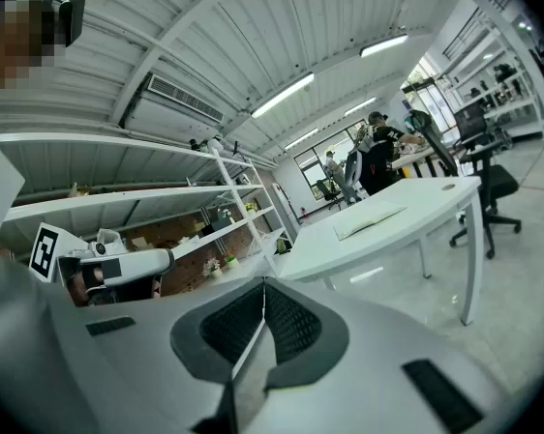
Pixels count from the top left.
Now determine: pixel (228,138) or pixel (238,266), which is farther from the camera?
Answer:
pixel (228,138)
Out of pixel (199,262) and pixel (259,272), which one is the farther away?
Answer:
pixel (259,272)
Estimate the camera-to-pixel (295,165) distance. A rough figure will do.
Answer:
558 cm
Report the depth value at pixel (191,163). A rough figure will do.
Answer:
143 cm
